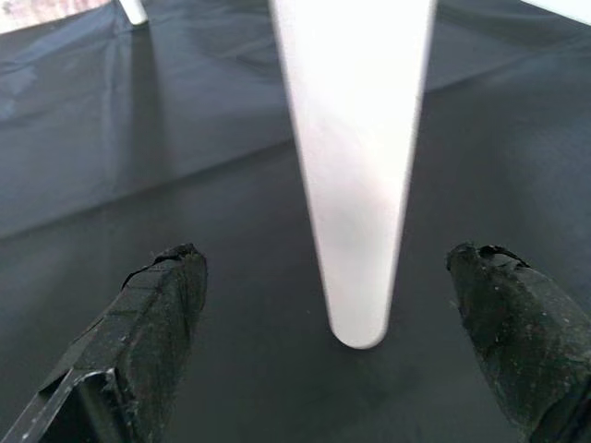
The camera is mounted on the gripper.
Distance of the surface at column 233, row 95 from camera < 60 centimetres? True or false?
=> True
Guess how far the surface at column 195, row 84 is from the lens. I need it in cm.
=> ~34.6 centimetres
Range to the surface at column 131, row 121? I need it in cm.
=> ~32.3 centimetres
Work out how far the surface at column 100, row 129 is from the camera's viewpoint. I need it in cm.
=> ~32.4 centimetres
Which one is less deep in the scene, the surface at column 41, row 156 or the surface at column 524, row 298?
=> The surface at column 524, row 298
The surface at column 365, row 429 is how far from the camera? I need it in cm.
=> ~13.7 centimetres
